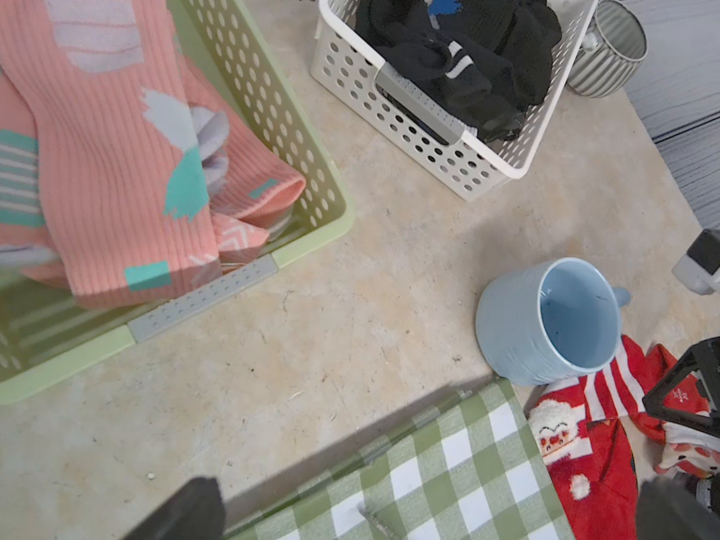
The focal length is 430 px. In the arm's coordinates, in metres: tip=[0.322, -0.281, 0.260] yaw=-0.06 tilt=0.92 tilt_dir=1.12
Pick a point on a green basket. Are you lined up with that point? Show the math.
Green basket: at (7, 331)
Spot straight below the gripper: (265, 442)
Offset right in the image ≈ -0.152 m
Offset up in the image ≈ 0.059 m
Image right, in the arm's axes = (cos(yaw), sin(yaw)) = (cos(-0.06), sin(-0.06)) = (0.998, -0.060)
Image up, in the arm's axes = (-sin(yaw), cos(yaw)) = (0.060, 0.998)
Move = offset right × image right + offset up × image up = -0.152 × (0.998, -0.060) + 0.059 × (0.060, 0.998) = (-0.148, 0.068) m
Target = tip + move = (0.322, -0.281) + (-0.148, 0.068) = (0.174, -0.213) m
Distance to move = √((-0.148)² + 0.068²) = 0.163 m
Lined up (within 0.02 m)? 0.163 ≥ 0.02, so no
